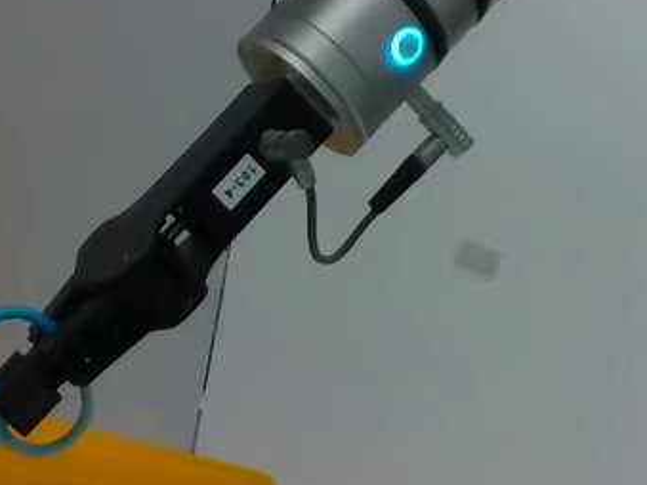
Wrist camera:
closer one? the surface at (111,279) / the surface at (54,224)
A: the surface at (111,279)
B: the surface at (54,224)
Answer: A
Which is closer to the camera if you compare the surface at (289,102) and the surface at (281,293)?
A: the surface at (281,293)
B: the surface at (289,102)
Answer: B
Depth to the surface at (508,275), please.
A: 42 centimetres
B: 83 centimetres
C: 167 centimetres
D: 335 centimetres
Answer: B
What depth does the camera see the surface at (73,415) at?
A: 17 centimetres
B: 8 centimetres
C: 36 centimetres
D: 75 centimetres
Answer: D
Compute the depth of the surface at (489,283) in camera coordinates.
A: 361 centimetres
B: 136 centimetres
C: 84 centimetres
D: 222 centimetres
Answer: C
